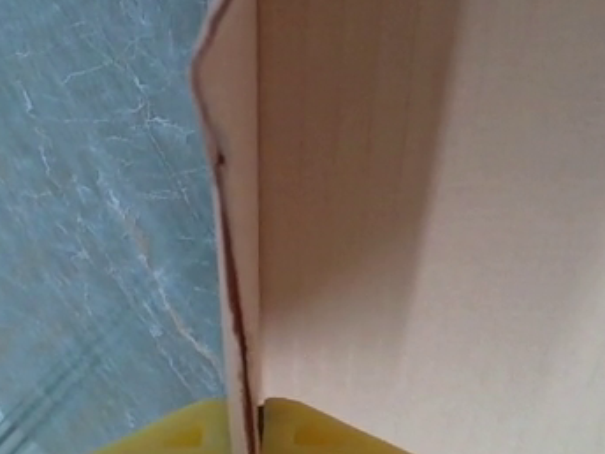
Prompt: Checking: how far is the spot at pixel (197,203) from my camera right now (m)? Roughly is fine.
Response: around 0.22m

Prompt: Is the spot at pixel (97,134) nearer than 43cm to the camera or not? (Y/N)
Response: Y

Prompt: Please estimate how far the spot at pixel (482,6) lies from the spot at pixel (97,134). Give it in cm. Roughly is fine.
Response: around 17cm

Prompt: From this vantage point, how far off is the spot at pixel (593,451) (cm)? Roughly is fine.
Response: around 15cm

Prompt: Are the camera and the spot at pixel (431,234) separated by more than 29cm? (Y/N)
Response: N

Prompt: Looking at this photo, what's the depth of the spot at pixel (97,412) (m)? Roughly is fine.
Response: around 0.48m

